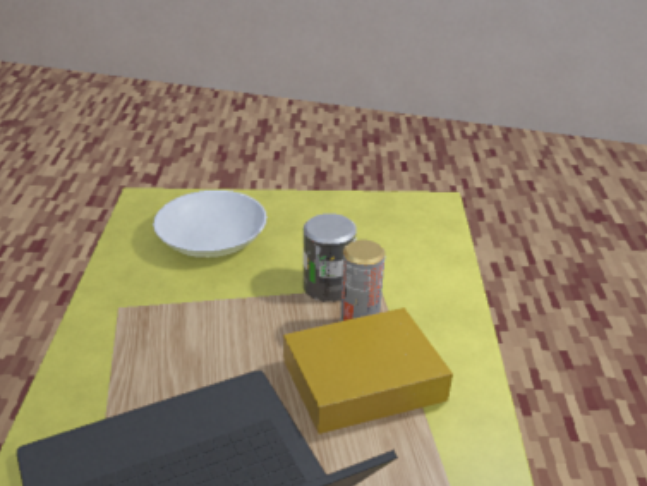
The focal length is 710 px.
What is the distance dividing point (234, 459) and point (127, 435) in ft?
0.436

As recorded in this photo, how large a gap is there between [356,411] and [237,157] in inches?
86.53

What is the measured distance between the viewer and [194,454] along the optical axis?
0.787 metres

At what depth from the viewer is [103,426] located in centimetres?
81.7

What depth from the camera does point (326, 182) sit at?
275.8cm

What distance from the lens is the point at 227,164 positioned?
2877 mm

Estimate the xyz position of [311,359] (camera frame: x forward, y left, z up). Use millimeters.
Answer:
(871, 16, -143)

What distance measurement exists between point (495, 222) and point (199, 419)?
6.167 ft

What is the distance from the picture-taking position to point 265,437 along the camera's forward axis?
2.667ft

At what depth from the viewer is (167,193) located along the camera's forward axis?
129.7 cm

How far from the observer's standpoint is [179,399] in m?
0.858

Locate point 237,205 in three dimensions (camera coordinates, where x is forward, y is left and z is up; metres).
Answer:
(1.217, 0.148, 0.064)

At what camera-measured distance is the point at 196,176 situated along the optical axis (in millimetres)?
2794

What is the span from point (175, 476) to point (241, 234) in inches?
19.69

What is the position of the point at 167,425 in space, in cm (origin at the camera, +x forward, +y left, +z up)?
(82.3, 18.6, -21.5)

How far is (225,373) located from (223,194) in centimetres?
40.1

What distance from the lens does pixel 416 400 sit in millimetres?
863
